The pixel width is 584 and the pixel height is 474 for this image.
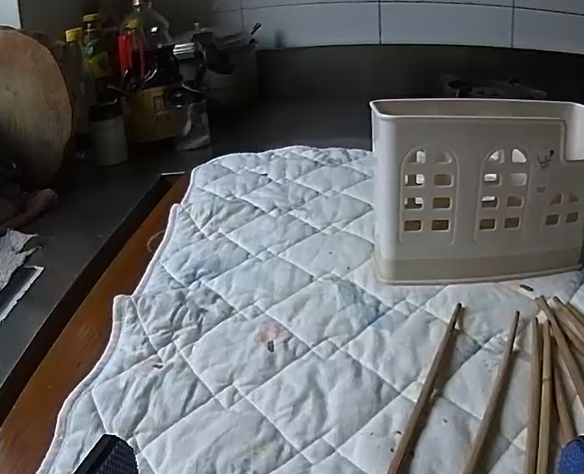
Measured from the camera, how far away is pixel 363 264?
0.47 m

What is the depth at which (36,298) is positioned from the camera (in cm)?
50.7

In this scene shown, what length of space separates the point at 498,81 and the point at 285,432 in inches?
38.26

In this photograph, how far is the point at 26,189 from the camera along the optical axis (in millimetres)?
785

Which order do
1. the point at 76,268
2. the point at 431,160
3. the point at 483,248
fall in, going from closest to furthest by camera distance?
the point at 431,160 < the point at 483,248 < the point at 76,268

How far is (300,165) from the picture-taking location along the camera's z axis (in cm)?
70.5

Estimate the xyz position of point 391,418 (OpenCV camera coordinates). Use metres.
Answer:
(0.059, 0.108, 0.297)

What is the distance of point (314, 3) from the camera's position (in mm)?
1165

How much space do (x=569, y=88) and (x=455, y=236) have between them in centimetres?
101.1

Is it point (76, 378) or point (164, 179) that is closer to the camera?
point (76, 378)

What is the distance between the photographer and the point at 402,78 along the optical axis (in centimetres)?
120.0

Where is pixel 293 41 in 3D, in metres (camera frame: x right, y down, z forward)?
(-0.004, -0.475, 1.211)

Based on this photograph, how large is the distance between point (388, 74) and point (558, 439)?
107.1 centimetres

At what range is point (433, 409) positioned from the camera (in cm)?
29.9

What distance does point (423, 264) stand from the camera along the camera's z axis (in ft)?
1.38

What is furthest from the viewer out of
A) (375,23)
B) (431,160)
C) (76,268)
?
(375,23)

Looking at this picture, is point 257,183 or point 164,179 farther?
point 164,179

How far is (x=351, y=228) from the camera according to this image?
0.53 m

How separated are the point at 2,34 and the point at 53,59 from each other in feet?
0.37

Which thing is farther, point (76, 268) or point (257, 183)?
point (257, 183)

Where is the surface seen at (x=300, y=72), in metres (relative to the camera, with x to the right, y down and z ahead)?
(0.014, -0.394, 1.215)

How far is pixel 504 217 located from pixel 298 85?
35.86 inches

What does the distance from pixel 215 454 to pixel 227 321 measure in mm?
135
